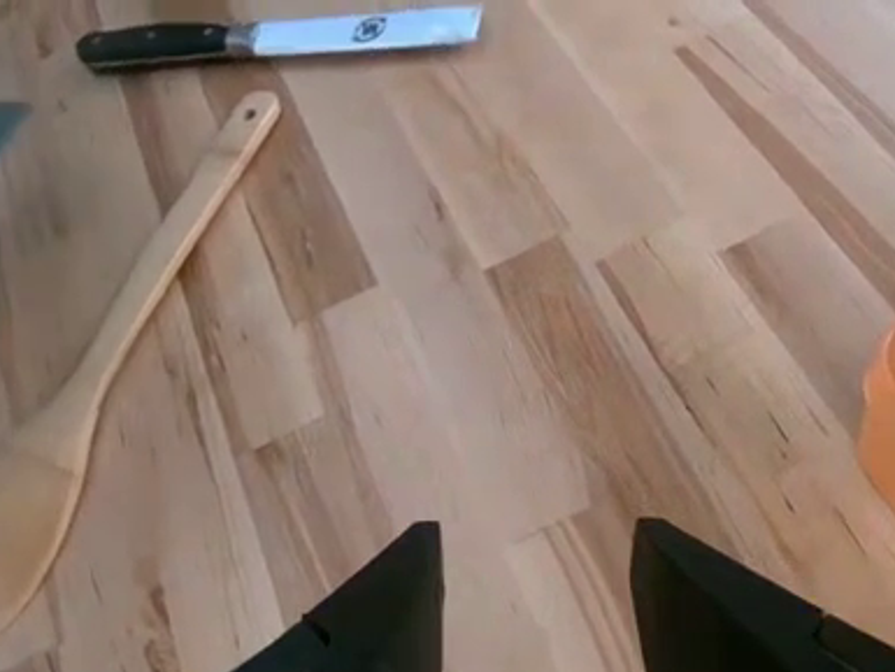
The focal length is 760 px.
**Give the vertical distance between the gripper's pointing direction and the black-handled knife seen at (161, 45) in the hand-mounted camera view.**
4.1 inches up

**What is the separation between the fingertips and the slotted wooden spoon seen at (5, 524)?**
12.0 inches

**How far in front of the tool tip does the black-handled knife seen at (161, 45) sit along the tool axis, ignoring sideways offset?**
14.8 inches

**Is the black-handled knife seen at (161, 45) right of the gripper or left of it?**
Left

